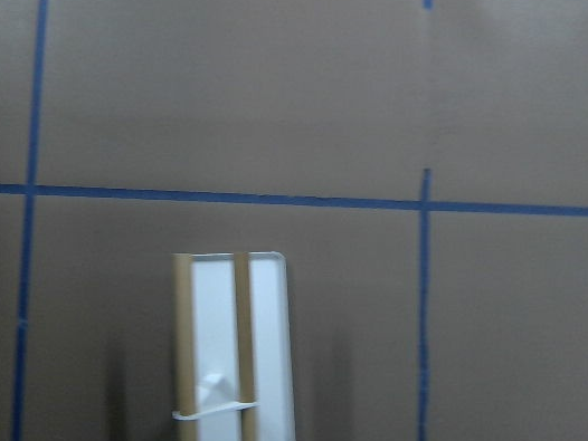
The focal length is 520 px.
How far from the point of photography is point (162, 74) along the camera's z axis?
21.50 inches

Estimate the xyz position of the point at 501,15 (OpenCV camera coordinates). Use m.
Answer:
(0.214, -0.212, 0.541)

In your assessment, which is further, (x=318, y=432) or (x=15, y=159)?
(x=15, y=159)

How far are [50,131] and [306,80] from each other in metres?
0.271

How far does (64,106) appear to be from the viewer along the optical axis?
54.6cm

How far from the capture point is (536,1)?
541 mm

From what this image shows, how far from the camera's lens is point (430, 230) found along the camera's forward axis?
0.521 meters

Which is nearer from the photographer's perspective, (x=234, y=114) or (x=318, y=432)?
(x=318, y=432)

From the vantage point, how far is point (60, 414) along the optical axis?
0.514 meters

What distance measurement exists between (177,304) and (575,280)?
0.386m

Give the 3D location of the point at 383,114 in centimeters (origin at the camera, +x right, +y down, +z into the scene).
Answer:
(9.2, -10.8, 53.4)

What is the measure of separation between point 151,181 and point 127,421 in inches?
9.52

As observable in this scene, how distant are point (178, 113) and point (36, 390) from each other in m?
0.314

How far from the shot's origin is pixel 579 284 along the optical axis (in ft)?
1.677

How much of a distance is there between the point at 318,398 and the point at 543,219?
0.287 metres

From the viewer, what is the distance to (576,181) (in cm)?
52.1

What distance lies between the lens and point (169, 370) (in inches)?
20.28

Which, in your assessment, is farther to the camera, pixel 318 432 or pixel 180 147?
pixel 180 147

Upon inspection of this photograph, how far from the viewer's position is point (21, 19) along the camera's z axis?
0.557 m

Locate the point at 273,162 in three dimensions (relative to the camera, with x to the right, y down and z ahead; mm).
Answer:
(-21, -59, 533)

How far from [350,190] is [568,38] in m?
0.274
